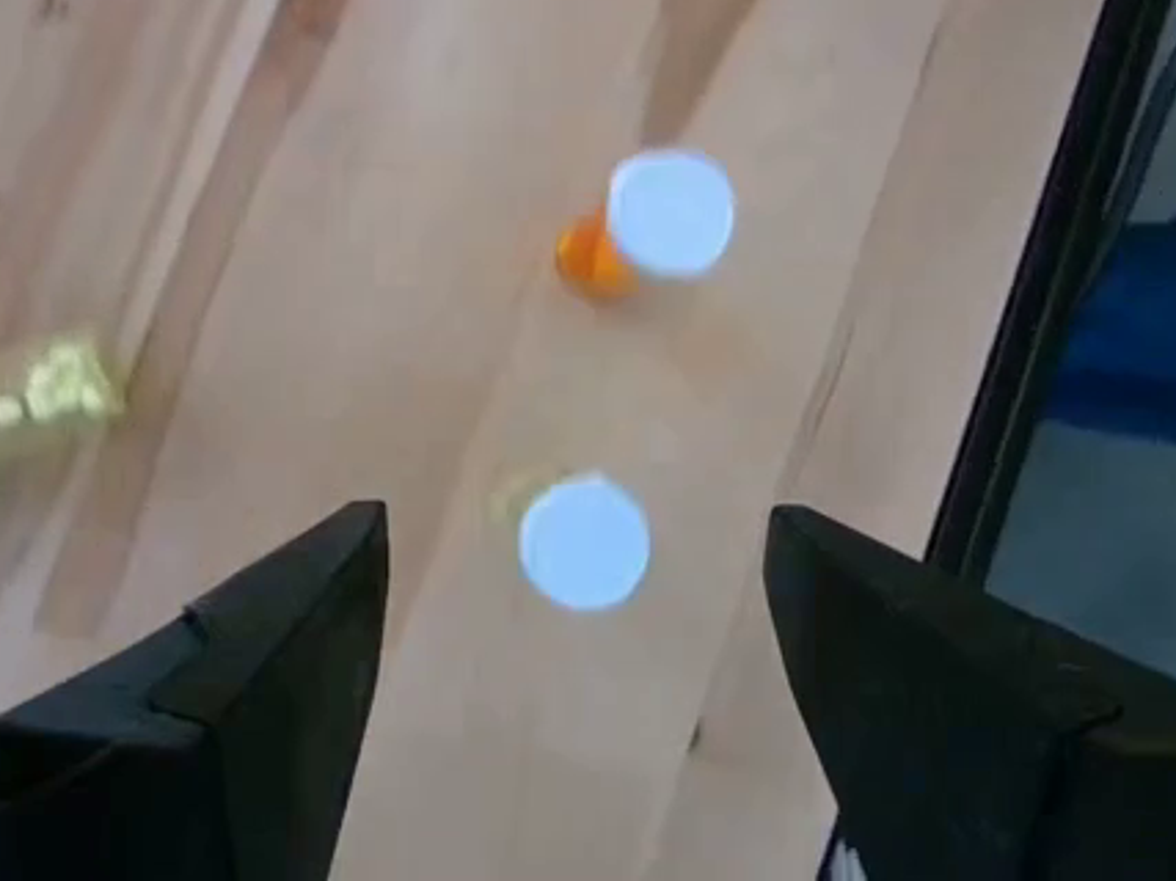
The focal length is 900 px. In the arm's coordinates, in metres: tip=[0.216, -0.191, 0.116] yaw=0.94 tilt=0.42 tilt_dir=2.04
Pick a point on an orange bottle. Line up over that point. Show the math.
Orange bottle: at (659, 218)
Where the gripper would land: (452, 472)
Gap right in the image ≈ 0.035 m
Gap up in the image ≈ 0.057 m
Image right, in the arm's axes = (cos(yaw), sin(yaw)) = (cos(0.94), sin(0.94)) = (0.590, 0.808)
Image up, in the arm's axes = (-sin(yaw), cos(yaw)) = (-0.808, 0.590)
Move = gap right · image right + gap up · image up = 0.035 · (0.590, 0.808) + 0.057 · (-0.808, 0.590) = (-0.025, 0.062) m
New position = tip + move = (0.216, -0.191) + (-0.025, 0.062) = (0.191, -0.129) m
Length of the move = √((-0.025)² + 0.062²) = 0.067 m
Lined up already (within 0.02 m)? 0.067 ≥ 0.02, so no
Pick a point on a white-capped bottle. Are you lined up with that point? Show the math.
White-capped bottle: at (585, 546)
Where the gripper would land: (452, 472)
Gap right in the image ≈ 0.019 m
Gap up in the image ≈ -0.011 m
Image right, in the arm's axes = (cos(yaw), sin(yaw)) = (cos(0.94), sin(0.94)) = (0.590, 0.808)
Image up, in the arm's axes = (-sin(yaw), cos(yaw)) = (-0.808, 0.590)
Move = gap right · image right + gap up · image up = 0.019 · (0.590, 0.808) + (-0.011) · (-0.808, 0.590) = (0.020, 0.009) m
New position = tip + move = (0.216, -0.191) + (0.020, 0.009) = (0.236, -0.182) m
Length of the move = √(0.020² + 0.009²) = 0.022 m
Lined up (within 0.02 m)? 0.022 ≥ 0.02, so no
